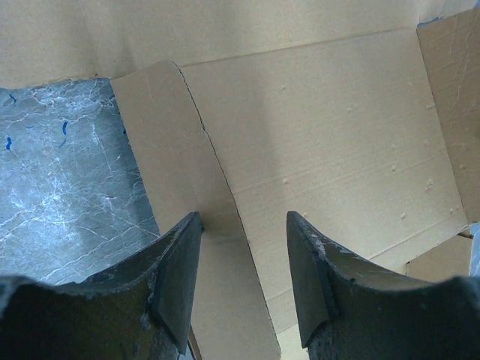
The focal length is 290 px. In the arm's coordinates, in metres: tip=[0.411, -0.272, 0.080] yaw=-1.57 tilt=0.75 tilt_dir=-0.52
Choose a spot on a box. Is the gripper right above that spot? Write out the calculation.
Box: at (324, 112)
Where the gripper would land: (233, 212)
Gap right in the picture ≈ 0.083 m
Gap up in the picture ≈ 0.050 m
Picture right, in the arm's axes = (cos(yaw), sin(yaw)) = (cos(-1.57), sin(-1.57)) = (0.001, -1.000)
Picture up, in the arm's axes = (-sin(yaw), cos(yaw)) = (1.000, 0.001)
Move = gap right * picture right + gap up * picture up = 0.083 * (0.001, -1.000) + 0.050 * (1.000, 0.001) = (0.050, -0.083) m
New position = tip + move = (0.411, -0.272) + (0.050, -0.083) = (0.461, -0.355) m
Distance to move = sqrt(0.050^2 + (-0.083)^2) = 0.097 m
Lined up (within 0.02 m)? 0.097 >= 0.02, so no
